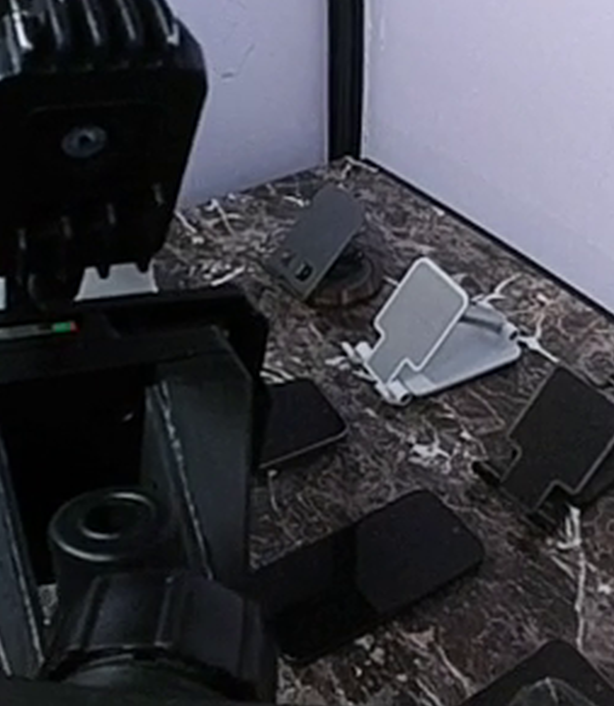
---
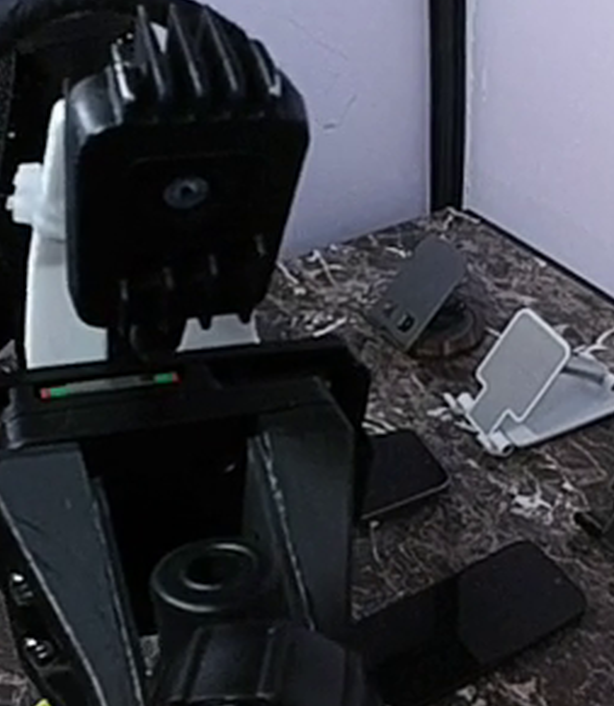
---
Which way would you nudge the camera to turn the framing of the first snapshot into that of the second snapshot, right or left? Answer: Left.
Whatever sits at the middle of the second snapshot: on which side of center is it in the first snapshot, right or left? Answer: Left.
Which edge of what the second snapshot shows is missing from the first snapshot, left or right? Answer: Left.
